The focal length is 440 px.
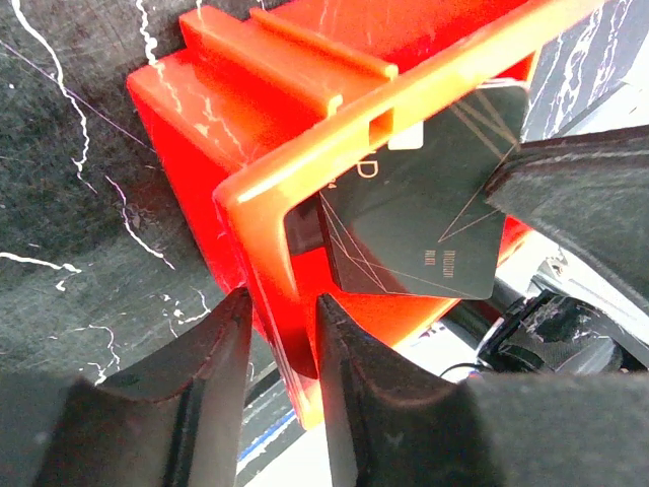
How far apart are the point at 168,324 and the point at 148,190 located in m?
0.074

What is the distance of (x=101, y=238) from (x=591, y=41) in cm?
35.5

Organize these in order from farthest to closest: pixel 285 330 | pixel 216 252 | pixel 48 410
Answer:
pixel 216 252
pixel 285 330
pixel 48 410

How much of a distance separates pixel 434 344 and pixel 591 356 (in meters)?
0.212

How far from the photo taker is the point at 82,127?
0.123 m

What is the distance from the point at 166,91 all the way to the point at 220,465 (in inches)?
3.59

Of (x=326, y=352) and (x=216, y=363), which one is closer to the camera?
(x=216, y=363)

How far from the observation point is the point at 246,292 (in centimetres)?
13.6

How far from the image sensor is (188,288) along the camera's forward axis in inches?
7.53

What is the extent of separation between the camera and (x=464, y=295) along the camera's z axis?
0.162 meters

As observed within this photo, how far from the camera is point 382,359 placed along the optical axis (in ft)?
0.289

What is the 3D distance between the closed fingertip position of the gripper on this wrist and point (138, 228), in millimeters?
59

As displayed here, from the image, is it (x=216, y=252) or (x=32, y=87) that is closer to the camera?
(x=32, y=87)

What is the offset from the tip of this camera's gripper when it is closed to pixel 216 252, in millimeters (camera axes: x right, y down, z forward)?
(-25, -16, 12)

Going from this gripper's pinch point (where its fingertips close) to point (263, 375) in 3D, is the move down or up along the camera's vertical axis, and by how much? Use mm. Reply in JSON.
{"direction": "down", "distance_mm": 70}

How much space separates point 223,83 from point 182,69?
0.018 metres

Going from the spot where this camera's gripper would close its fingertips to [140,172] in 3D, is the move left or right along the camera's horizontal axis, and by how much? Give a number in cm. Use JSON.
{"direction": "left", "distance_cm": 4.7}

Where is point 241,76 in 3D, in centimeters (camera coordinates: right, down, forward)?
(-2.1, -4.1, 10.7)

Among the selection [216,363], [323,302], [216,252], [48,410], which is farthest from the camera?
[216,252]

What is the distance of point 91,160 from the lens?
0.426 feet

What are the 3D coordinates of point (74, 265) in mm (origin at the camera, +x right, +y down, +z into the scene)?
(-88, 8, 146)

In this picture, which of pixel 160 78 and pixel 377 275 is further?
pixel 377 275

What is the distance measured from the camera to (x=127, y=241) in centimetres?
15.6

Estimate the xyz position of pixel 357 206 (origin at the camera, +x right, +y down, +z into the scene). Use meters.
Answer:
(0.010, -0.011, 0.137)

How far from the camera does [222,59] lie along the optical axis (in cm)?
11.3

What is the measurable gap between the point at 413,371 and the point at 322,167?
1.61 inches

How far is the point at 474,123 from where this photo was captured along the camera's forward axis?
11.0 centimetres
